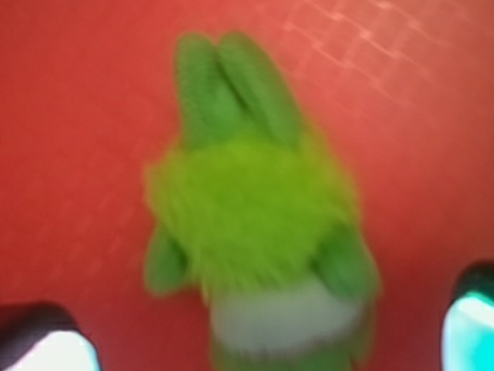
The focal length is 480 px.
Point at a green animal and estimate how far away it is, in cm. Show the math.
Position in the image: (252, 202)
Endpoints: (156, 217), (360, 220)
Span in the image = sqrt((360 - 156)**2 + (220 - 217)**2) = 204 px
Physical span ~ 3.9 cm
Depth = focal length * physical span / span in the image = 480 * 3.9 / 204 = 9.2 cm
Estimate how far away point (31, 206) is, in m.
0.12
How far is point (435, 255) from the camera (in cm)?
11.2
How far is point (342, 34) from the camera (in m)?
0.11
